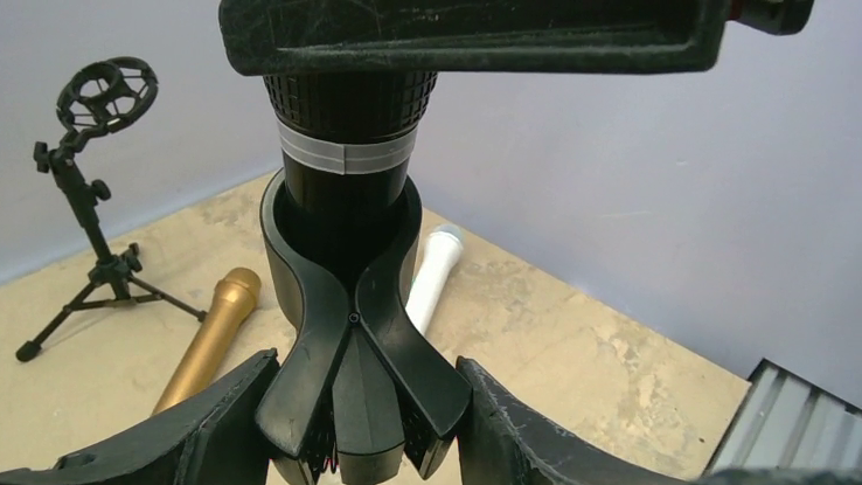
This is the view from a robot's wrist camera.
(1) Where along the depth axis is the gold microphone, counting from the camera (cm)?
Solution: 54 cm
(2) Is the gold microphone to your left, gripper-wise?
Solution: yes
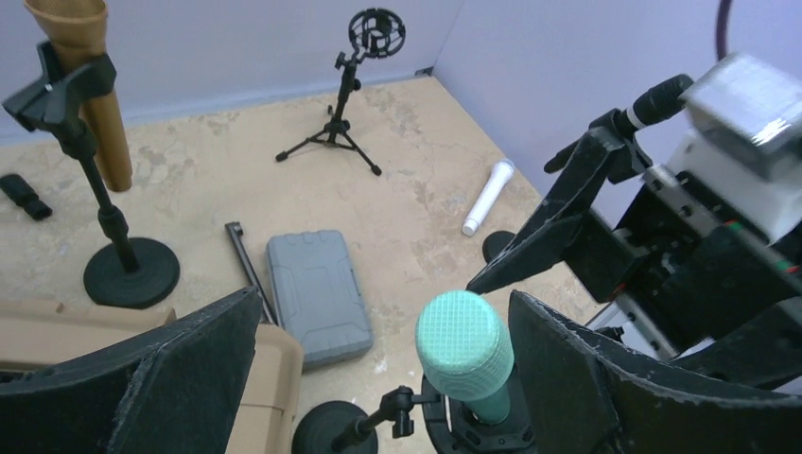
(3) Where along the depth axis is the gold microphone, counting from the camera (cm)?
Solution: 30 cm
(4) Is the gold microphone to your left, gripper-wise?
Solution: yes
